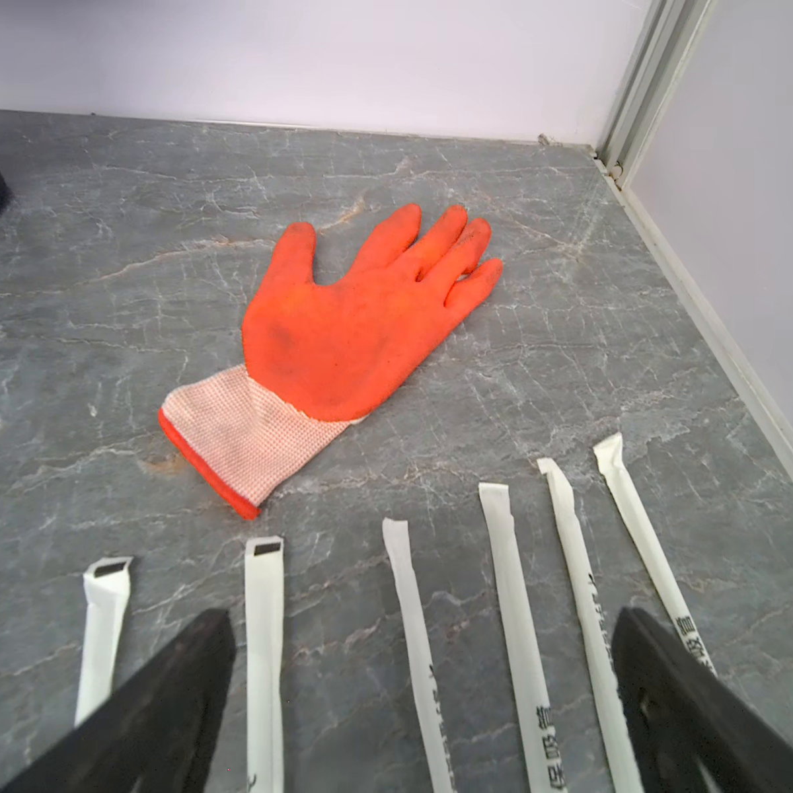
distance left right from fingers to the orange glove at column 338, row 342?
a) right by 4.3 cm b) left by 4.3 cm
b) left by 4.3 cm
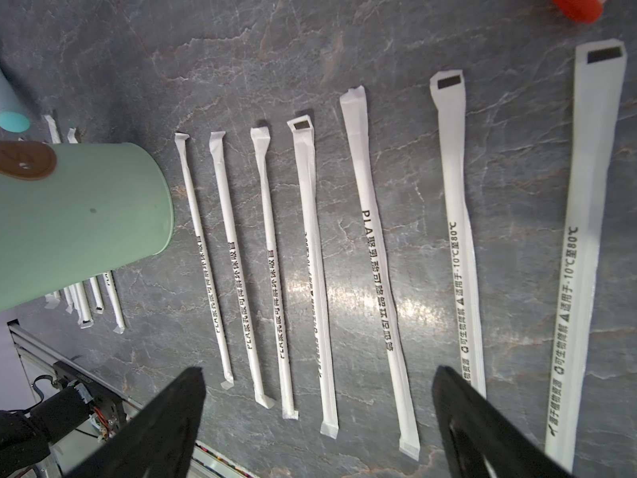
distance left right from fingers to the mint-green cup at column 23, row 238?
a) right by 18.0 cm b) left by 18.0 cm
b) left by 18.0 cm
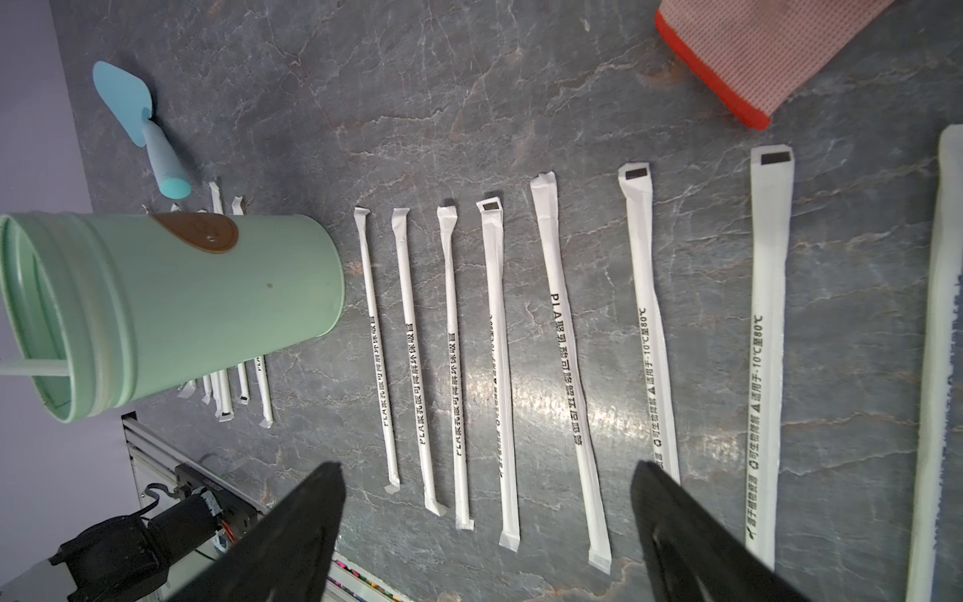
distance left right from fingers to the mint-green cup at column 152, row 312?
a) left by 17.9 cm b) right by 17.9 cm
a) left by 17.9 cm
